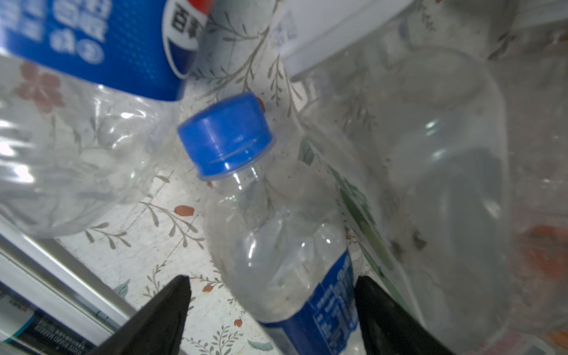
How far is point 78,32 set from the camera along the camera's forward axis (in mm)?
39

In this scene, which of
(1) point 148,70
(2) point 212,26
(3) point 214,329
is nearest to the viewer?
(1) point 148,70

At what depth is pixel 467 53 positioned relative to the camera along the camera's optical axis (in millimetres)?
108

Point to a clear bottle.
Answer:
(277,234)

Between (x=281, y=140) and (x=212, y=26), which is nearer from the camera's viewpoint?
(x=212, y=26)

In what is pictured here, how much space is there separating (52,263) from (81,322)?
0.051 metres

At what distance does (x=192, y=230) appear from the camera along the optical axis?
0.401 feet

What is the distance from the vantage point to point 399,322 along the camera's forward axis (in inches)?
2.52

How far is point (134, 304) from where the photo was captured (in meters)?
0.137

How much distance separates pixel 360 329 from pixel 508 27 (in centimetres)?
16.4

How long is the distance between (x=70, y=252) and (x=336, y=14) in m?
0.170

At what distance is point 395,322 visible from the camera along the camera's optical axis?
0.065 meters

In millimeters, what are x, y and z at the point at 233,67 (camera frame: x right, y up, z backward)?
(-19, 47, -94)

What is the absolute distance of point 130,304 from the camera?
0.448 feet

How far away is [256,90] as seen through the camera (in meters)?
0.099

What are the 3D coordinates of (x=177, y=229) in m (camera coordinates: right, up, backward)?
(-0.058, -0.032, -0.121)

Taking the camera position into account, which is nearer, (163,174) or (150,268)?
(163,174)

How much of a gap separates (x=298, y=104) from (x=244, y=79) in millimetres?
29
